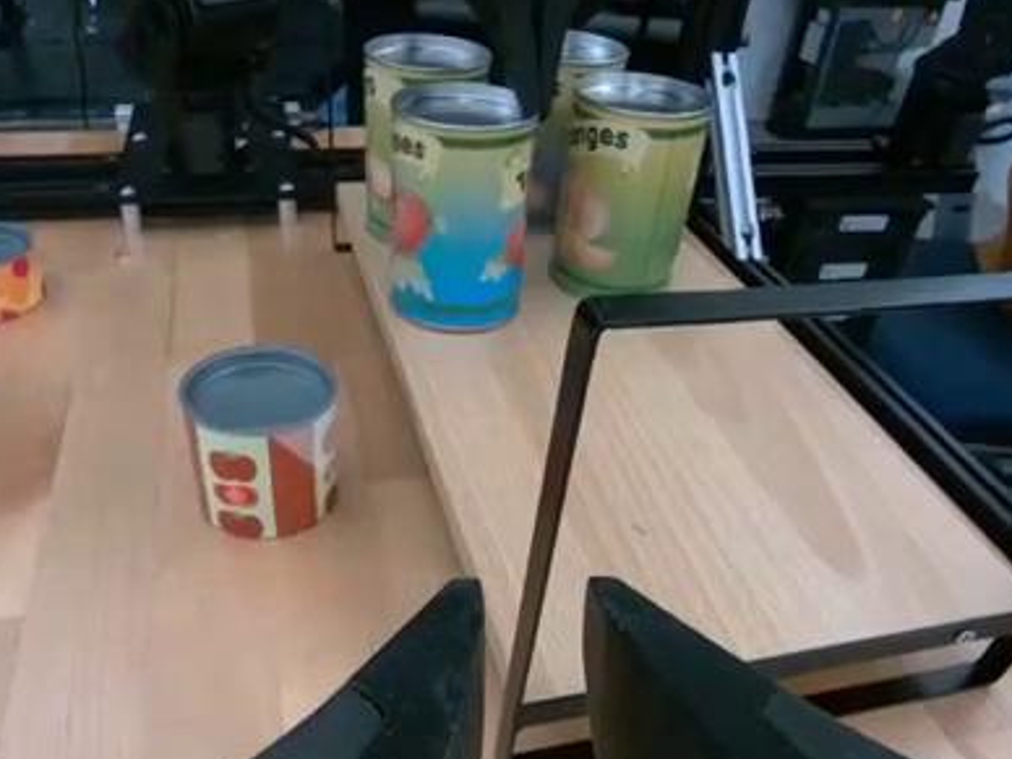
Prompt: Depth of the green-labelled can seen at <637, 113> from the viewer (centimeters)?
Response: The depth is 38.5 cm.

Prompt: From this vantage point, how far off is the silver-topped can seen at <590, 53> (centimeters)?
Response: Looks like 46.4 cm.

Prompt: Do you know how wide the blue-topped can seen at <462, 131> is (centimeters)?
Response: 5.9 cm

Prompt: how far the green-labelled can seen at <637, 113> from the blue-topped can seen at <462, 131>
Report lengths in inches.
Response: ~3.6 in

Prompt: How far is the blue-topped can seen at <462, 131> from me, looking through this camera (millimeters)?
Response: Looks like 350 mm.

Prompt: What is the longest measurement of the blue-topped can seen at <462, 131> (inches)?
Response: Maybe 4.4 in.

